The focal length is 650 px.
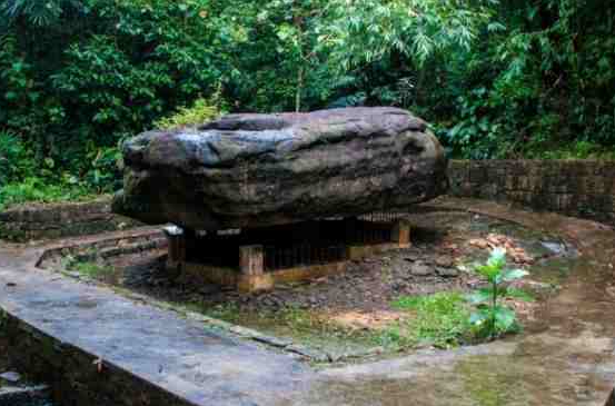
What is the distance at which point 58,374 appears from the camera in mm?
3995

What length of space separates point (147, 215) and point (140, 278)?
85 cm

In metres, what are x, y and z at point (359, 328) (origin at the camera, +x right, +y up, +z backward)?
(0.38, -0.91, -4.75)

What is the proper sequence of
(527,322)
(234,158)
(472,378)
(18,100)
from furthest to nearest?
(18,100), (234,158), (527,322), (472,378)

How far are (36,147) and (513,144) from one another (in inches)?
283

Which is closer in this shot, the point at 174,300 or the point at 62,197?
the point at 174,300

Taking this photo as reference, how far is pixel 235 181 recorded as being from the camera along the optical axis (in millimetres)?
5400

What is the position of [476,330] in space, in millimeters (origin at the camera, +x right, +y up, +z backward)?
(1108, -842, -4347)

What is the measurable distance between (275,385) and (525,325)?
6.70 feet

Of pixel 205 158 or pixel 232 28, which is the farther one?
pixel 232 28

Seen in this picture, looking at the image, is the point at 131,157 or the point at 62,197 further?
the point at 62,197

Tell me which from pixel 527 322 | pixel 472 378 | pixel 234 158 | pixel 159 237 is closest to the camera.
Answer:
pixel 472 378

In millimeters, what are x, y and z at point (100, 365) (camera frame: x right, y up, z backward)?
(-1159, -910, -3576)

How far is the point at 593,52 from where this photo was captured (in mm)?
8196

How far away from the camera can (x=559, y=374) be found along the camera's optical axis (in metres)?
3.37

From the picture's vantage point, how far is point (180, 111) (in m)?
10.2

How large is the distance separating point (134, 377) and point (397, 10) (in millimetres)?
6598

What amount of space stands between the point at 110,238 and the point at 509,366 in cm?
577

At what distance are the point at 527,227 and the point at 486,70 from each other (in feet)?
13.2

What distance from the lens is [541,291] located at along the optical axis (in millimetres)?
5507

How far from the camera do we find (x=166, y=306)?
4979 millimetres

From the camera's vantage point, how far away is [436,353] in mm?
3831

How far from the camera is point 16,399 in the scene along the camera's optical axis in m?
3.95
